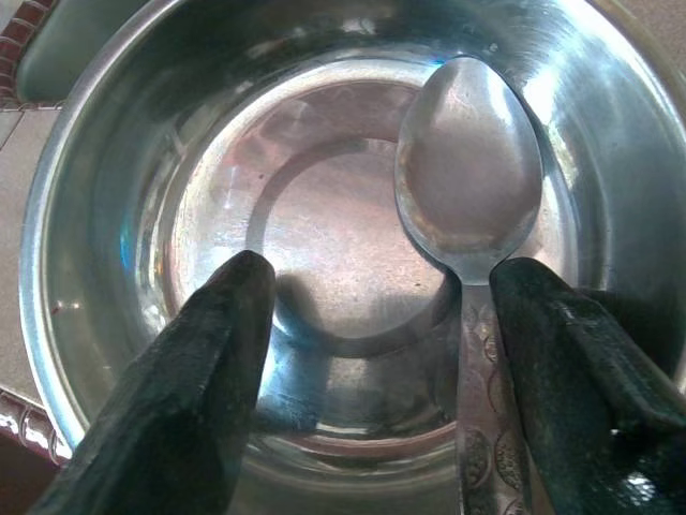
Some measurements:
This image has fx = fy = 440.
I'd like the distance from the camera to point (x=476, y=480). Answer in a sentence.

From the lens, point (x=476, y=480) is about 72 millimeters away.

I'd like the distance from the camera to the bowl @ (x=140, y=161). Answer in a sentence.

From the lens, the bowl @ (x=140, y=161) is about 131 millimeters away.

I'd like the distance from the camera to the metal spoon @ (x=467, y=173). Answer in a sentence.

From the lens, the metal spoon @ (x=467, y=173) is about 115 millimeters away.

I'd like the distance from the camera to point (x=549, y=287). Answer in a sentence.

From the lens, point (x=549, y=287) is about 82 millimeters away.

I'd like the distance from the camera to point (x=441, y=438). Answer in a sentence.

From the lens, point (x=441, y=438) is about 109 millimeters away.

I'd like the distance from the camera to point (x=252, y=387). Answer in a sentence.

From the lens, point (x=252, y=387) is about 84 millimeters away.

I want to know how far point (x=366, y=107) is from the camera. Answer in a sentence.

Relative to the camera, point (x=366, y=107) sits at a depth of 138 millimeters.

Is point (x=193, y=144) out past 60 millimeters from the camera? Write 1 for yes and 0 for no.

1

